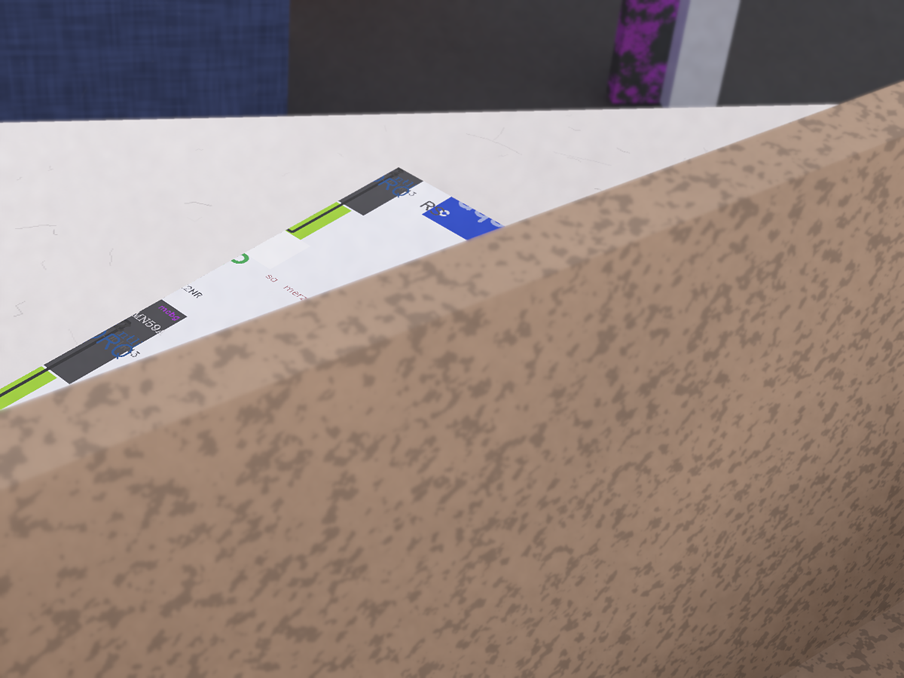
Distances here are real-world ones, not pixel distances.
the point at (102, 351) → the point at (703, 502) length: 0.210 m
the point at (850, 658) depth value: 0.393 m
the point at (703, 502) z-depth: 0.304 m
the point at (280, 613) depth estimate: 0.237 m
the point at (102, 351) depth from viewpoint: 0.446 m
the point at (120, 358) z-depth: 0.444 m
